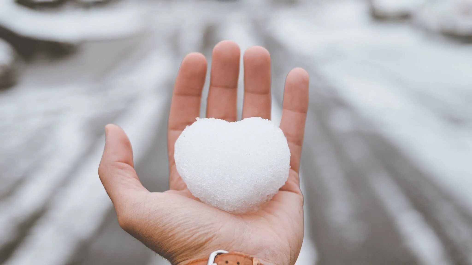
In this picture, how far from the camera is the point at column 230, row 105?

0.319 m or so.

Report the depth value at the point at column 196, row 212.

I'd say 0.238 m.

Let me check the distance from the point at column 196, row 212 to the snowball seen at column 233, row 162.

They're about 0.040 m apart.

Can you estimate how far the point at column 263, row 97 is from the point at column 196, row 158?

About 0.083 m.

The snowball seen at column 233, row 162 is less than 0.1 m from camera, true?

Nope

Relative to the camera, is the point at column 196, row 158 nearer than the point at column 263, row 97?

Yep

